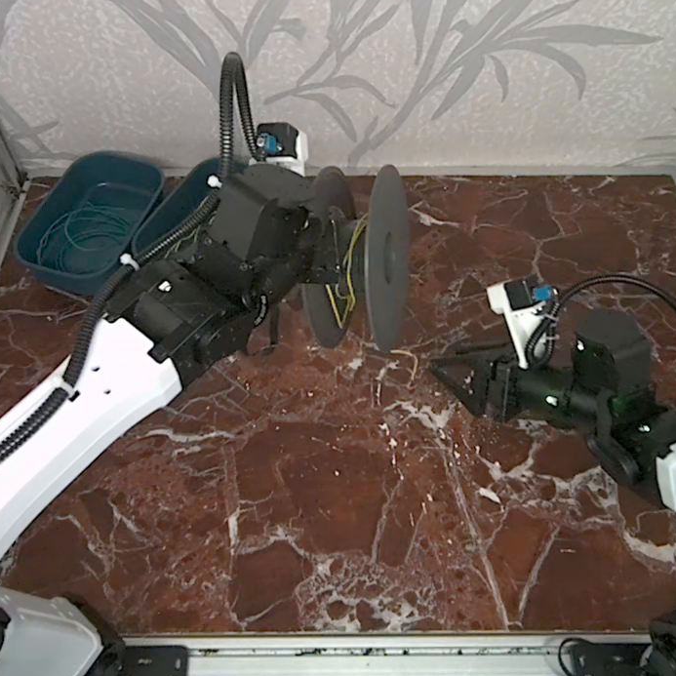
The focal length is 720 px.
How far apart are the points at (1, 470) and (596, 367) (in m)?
0.511
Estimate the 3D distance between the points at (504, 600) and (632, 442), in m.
0.298
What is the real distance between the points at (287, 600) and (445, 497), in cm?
22.4
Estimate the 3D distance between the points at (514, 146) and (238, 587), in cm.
82.5
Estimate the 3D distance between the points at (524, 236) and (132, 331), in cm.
80.4
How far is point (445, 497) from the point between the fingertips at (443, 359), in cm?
18.9
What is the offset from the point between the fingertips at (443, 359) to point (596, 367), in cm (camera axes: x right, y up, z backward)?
11.8, 2.0, 15.6
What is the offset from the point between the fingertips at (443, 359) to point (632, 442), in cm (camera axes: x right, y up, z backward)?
13.5, -4.0, 19.5
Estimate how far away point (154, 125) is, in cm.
120.7
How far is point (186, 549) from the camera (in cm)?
84.5
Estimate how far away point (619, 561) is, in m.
0.839
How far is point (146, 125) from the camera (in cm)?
120.6
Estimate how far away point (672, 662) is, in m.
0.657
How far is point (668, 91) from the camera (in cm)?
116.5
